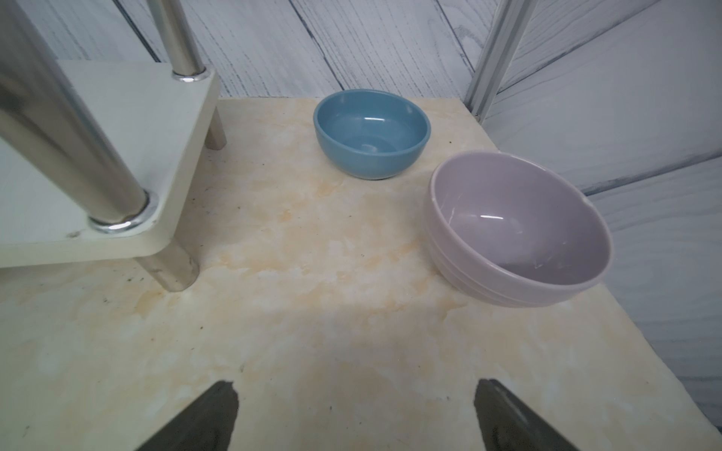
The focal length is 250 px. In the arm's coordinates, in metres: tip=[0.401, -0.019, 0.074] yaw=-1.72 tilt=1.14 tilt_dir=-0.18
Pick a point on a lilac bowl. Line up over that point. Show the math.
Lilac bowl: at (489, 285)
Where the gripper would land: (349, 407)
Gap right in the image ≈ 0.072 m
Gap up in the image ≈ 0.049 m
Image right, in the arm's axes = (cos(yaw), sin(yaw)) = (cos(-1.72), sin(-1.72)) = (-0.149, -0.989)
Image up, in the arm's axes = (-sin(yaw), cos(yaw)) = (0.989, -0.149)
Move = gap right * image right + gap up * image up = 0.072 * (-0.149, -0.989) + 0.049 * (0.989, -0.149) = (0.038, -0.079) m
New position = tip + move = (0.401, -0.019) + (0.038, -0.079) = (0.439, -0.098) m
Distance to move = sqrt(0.038^2 + (-0.079)^2) = 0.088 m
Already lined up (within 0.02 m)? 0.088 >= 0.02, so no
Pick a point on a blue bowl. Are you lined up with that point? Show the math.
Blue bowl: at (366, 164)
Where the gripper would land: (349, 407)
Gap right in the image ≈ 0.008 m
Gap up in the image ≈ 0.164 m
Image right, in the arm's axes = (cos(yaw), sin(yaw)) = (cos(-1.72), sin(-1.72)) = (-0.149, -0.989)
Image up, in the arm's axes = (-sin(yaw), cos(yaw)) = (0.989, -0.149)
Move = gap right * image right + gap up * image up = 0.008 * (-0.149, -0.989) + 0.164 * (0.989, -0.149) = (0.161, -0.032) m
New position = tip + move = (0.401, -0.019) + (0.161, -0.032) = (0.562, -0.051) m
Distance to move = sqrt(0.161^2 + (-0.032)^2) = 0.164 m
Lined up (within 0.02 m)? 0.164 >= 0.02, so no
